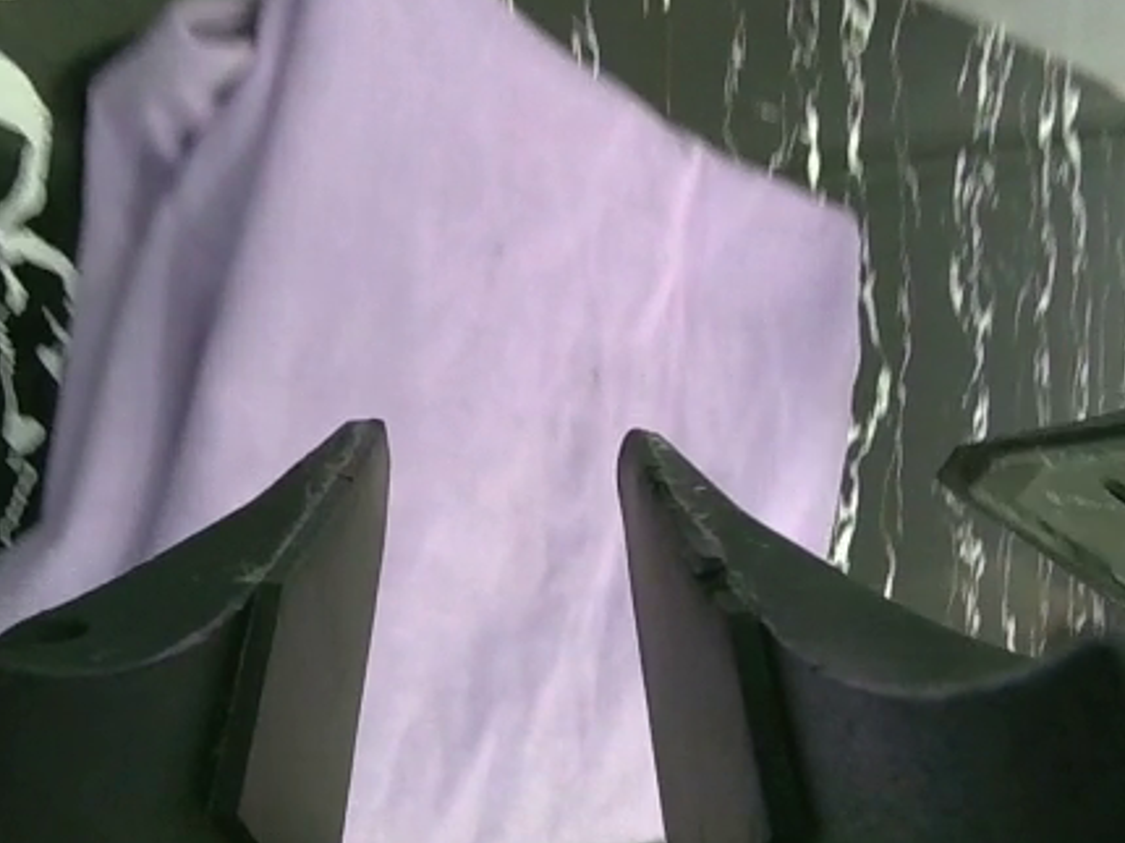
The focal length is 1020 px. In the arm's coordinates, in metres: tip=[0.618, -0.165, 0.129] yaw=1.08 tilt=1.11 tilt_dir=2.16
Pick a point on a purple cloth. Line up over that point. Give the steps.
Purple cloth: at (370, 205)
Going straight down, the gripper lands at: (236, 427)
Error right in the image ~ 0.030 m
Error up in the image ~ 0.049 m
Image right, in the arm's axes = (cos(yaw), sin(yaw)) = (cos(1.08), sin(1.08)) = (0.471, 0.882)
Image up, in the arm's axes = (-sin(yaw), cos(yaw)) = (-0.882, 0.471)
Move = error right * image right + error up * image up = 0.030 * (0.471, 0.882) + 0.049 * (-0.882, 0.471) = (-0.029, 0.050) m
Target = tip + move = (0.618, -0.165) + (-0.029, 0.050) = (0.589, -0.115) m
Distance to move = sqrt((-0.029)**2 + 0.050**2) = 0.058 m
Already lined up (within 0.02 m)? 0.058 >= 0.02, so no
